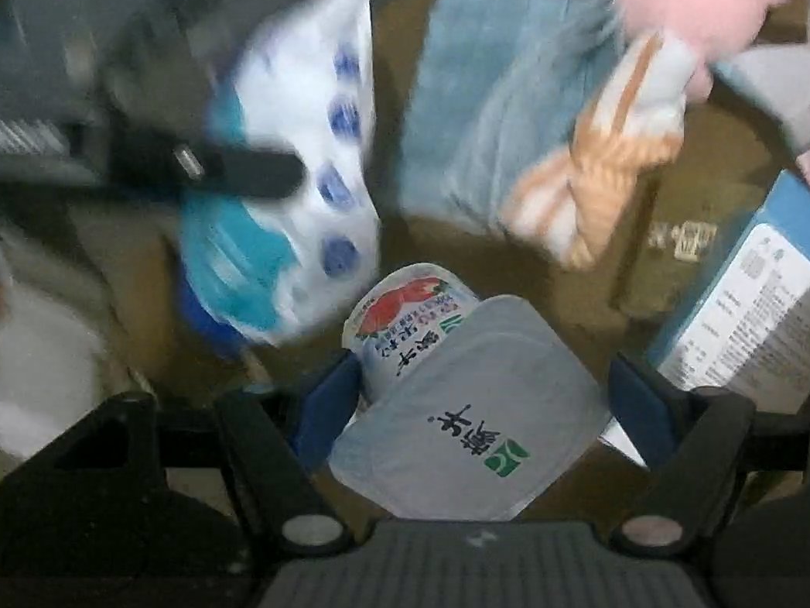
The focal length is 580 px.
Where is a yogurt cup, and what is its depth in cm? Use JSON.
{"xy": [419, 303], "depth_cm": 13.6}
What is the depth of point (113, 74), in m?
1.90
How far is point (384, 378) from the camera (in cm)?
12.4
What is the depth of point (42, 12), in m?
1.59
